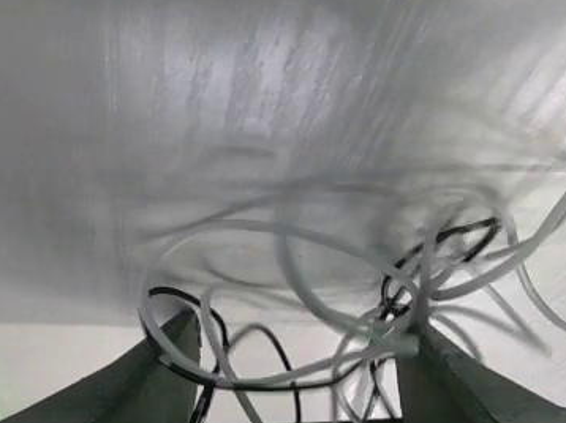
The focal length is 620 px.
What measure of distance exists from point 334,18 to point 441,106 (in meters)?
0.025

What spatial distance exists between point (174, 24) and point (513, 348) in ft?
0.535

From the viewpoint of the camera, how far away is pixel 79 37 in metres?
0.076

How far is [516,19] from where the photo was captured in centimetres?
8.0

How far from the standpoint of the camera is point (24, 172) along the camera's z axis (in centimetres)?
9.6

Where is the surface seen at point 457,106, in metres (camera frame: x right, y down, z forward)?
(0.026, -0.016, 0.093)

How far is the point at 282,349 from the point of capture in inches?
6.78

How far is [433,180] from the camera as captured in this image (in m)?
0.109

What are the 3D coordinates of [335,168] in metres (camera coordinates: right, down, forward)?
(0.009, -0.007, 0.103)

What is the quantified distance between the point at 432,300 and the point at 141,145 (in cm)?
8.5

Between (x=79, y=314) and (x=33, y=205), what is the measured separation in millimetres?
44

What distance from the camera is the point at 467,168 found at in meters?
0.107

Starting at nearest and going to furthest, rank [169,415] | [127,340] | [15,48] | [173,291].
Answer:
1. [15,48]
2. [169,415]
3. [173,291]
4. [127,340]

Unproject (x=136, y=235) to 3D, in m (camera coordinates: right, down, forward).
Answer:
(-0.027, 0.005, 0.115)

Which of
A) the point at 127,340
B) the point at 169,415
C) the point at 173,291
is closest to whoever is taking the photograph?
the point at 169,415

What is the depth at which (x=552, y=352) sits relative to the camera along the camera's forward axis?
204 mm

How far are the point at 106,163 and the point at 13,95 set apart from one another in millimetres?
18

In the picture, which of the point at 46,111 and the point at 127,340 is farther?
the point at 127,340

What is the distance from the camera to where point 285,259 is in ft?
0.414

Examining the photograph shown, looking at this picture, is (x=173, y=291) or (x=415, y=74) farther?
(x=173, y=291)

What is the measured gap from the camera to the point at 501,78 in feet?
0.290

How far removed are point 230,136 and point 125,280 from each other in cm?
5.0

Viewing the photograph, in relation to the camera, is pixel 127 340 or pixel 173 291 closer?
pixel 173 291
